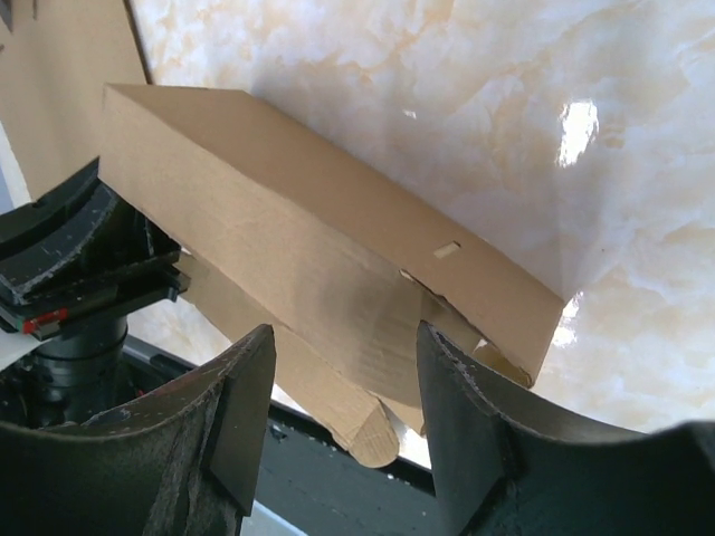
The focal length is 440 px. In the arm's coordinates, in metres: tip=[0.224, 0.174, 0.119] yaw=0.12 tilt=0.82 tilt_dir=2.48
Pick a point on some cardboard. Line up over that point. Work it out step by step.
Cardboard: at (65, 47)
Going straight down, the gripper lands at: (367, 318)
Error right in the picture ≈ -0.382 m
Error up in the picture ≈ 0.129 m
Picture right, in the arm's axes = (cos(yaw), sin(yaw)) = (cos(0.12), sin(0.12)) = (0.993, 0.120)
Picture up, in the arm's axes = (-sin(yaw), cos(yaw)) = (-0.120, 0.993)
Move = error right · picture right + error up · picture up = -0.382 · (0.993, 0.120) + 0.129 · (-0.120, 0.993) = (-0.395, 0.082) m
Goal = tip + move = (0.224, 0.174) + (-0.395, 0.082) = (-0.171, 0.256) m
Length of the move = √((-0.395)² + 0.082²) = 0.403 m
Lined up already (within 0.02 m)? 0.403 ≥ 0.02, so no
